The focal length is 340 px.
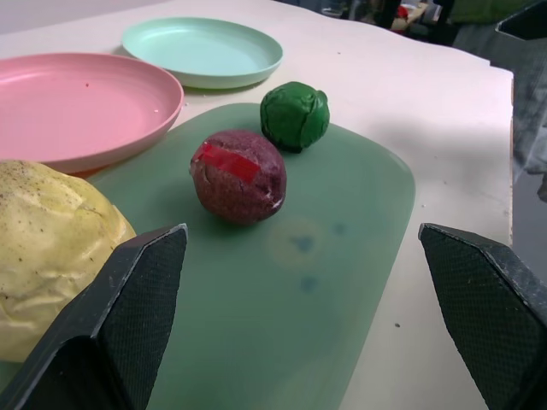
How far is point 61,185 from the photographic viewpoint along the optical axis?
4.77 inches

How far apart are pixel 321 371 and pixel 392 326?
5.0 cm

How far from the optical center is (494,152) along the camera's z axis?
342 mm

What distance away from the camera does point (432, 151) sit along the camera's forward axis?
32.6 centimetres

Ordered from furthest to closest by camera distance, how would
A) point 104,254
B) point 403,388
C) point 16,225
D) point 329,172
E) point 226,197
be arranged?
1. point 329,172
2. point 226,197
3. point 403,388
4. point 104,254
5. point 16,225

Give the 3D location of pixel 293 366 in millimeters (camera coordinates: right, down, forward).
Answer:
(10, 75, 158)

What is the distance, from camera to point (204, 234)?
208mm

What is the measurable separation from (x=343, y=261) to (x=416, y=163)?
150 millimetres

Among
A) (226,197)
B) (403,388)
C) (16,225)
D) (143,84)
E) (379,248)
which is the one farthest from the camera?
(143,84)

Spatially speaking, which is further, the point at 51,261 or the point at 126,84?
the point at 126,84

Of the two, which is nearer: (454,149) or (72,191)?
(72,191)

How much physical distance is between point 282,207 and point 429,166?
0.515 feet

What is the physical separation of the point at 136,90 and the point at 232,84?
96 mm

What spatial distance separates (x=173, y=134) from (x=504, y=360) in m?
0.272

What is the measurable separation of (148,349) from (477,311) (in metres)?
0.072

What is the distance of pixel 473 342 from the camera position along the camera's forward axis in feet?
0.247

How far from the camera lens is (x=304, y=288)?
19.0 centimetres

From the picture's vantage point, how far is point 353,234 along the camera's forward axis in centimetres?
22.7

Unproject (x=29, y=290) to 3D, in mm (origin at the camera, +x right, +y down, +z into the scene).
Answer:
(-78, 27, 106)

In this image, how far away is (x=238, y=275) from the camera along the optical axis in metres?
0.190

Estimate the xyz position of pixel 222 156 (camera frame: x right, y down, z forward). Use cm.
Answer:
(-2.8, -2.7, 18.7)

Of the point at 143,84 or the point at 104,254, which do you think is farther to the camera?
the point at 143,84

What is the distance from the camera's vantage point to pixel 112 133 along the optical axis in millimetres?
276
